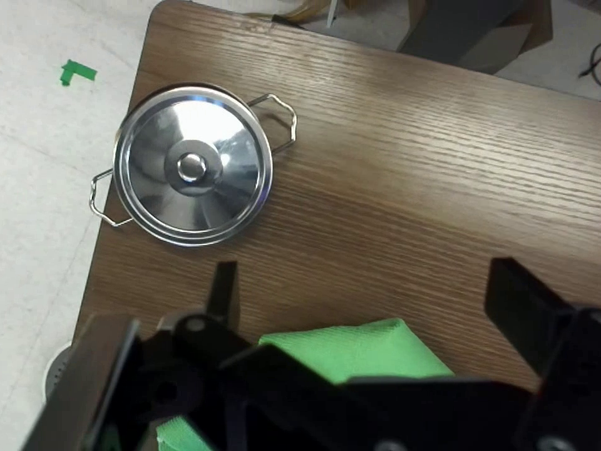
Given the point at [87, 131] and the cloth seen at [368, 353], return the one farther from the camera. The point at [87, 131]
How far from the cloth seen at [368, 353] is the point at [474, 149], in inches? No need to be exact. About 6 in
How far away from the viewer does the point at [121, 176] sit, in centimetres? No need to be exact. About 30 cm
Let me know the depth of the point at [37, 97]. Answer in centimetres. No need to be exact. About 109 cm
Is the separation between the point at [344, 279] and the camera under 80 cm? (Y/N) Y
